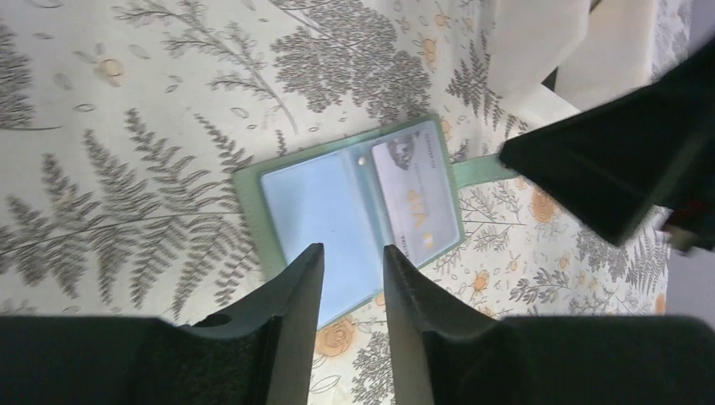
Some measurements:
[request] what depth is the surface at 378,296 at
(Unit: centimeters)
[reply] 24.8 cm
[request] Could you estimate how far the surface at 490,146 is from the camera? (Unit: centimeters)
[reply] 30.9 cm
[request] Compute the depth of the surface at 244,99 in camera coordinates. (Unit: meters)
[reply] 0.193 m
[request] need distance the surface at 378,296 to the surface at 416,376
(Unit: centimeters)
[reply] 18.6 cm
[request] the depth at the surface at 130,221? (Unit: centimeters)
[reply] 16.6 cm
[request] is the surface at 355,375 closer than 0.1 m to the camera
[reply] no
